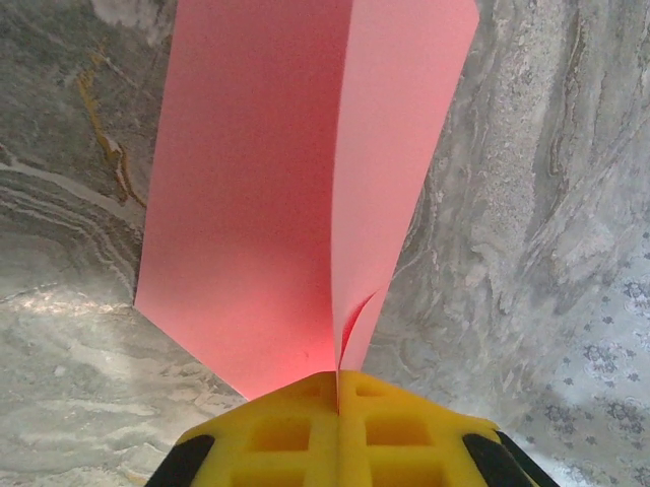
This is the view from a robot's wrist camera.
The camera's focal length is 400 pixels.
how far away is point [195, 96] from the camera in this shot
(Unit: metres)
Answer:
0.086 m.
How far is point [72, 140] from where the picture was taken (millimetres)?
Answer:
76 mm.
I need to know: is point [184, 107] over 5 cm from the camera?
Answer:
Yes.
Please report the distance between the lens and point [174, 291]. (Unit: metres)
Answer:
0.105 m.
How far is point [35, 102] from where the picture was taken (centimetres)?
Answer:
7.0 cm.
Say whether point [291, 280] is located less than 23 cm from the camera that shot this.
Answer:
Yes.
